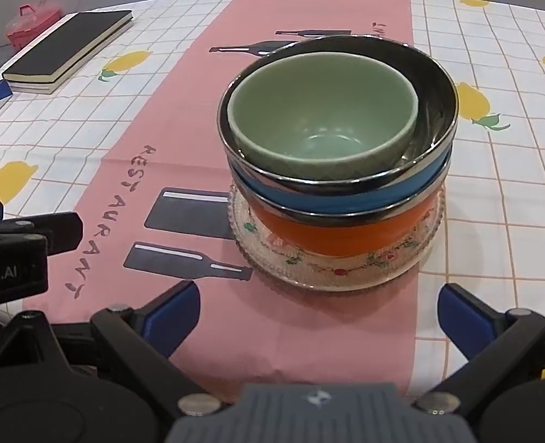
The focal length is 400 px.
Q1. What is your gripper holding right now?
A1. Nothing

Q2. Distance from the blue steel-rimmed bowl near x=342, y=201 to the green bowl near x=321, y=122?
A2. ~73 millimeters

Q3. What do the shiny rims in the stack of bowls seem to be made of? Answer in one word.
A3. Metal

Q4. camera-to-spot at pixel x=165, y=41 minus camera-to-green bowl near x=321, y=122?
A4. ~301 millimeters

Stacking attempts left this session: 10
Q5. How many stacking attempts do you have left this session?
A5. 10 attempts

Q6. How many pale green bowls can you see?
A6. One

Q7. distance camera the blue steel-rimmed bowl near x=342, y=201
A7. ~174 millimeters

